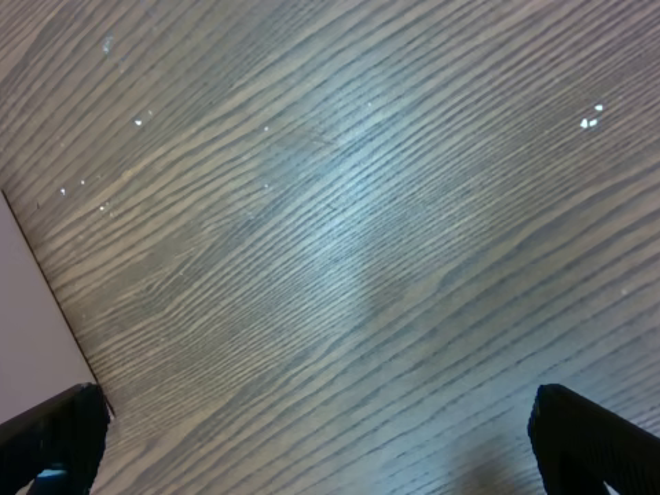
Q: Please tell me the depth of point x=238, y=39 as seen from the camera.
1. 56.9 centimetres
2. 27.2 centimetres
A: 2
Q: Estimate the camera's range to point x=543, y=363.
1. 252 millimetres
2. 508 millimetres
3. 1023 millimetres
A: 1
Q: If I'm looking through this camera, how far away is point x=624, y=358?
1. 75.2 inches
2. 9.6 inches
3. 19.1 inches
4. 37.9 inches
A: 2
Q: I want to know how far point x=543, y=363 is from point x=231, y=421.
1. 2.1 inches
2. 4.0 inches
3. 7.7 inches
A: 3
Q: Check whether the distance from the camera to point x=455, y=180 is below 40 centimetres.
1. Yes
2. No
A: 1
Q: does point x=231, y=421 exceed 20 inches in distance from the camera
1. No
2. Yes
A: 1
